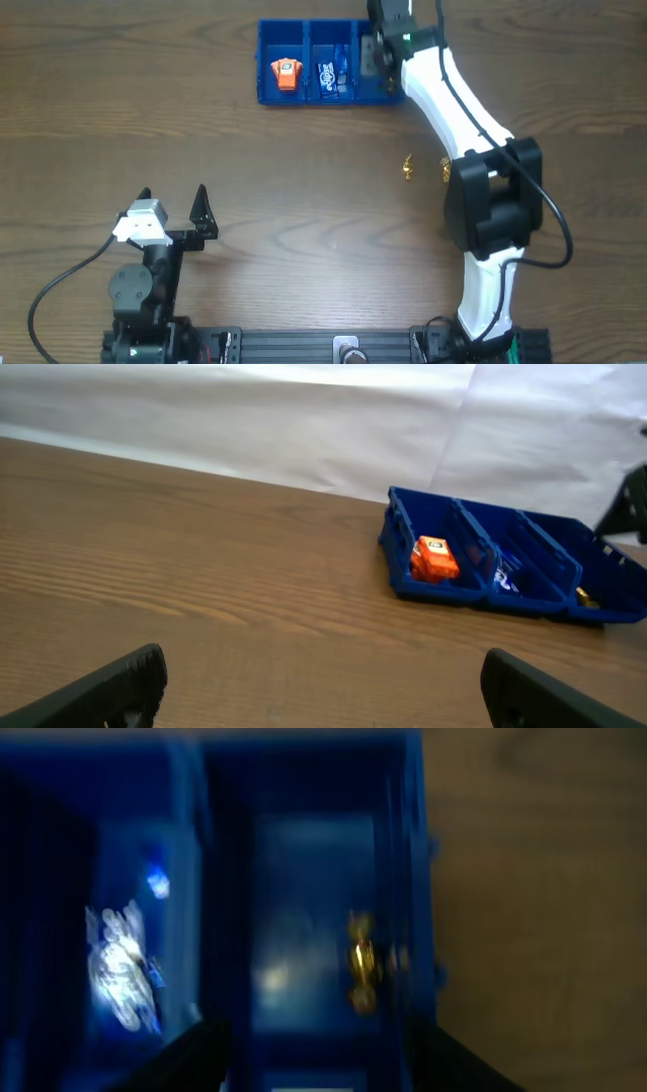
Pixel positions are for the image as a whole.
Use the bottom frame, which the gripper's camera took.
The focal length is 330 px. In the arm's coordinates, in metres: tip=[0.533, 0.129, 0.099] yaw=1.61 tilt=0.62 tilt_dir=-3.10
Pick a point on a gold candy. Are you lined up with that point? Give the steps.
Gold candy: at (362, 968)
Going straight down, the gripper lands at: (324, 983)
Gap right in the picture ≈ 0.021 m
Gap up in the picture ≈ 0.011 m
Picture right, in the arm's axes = (cos(yaw), sin(yaw)) = (cos(1.61), sin(1.61)) = (-0.039, 0.999)
Picture up, in the arm's axes = (-sin(yaw), cos(yaw)) = (-0.999, -0.039)
Move = gap right × picture right + gap up × picture up = 0.021 × (-0.039, 0.999) + 0.011 × (-0.999, -0.039) = (-0.012, 0.021) m
Goal = tip + move = (0.533, 0.129) + (-0.012, 0.021) = (0.521, 0.150) m
Distance to move = √((-0.012)² + 0.021²) = 0.024 m
Lined up (within 0.02 m)? 0.024 ≥ 0.02, so no
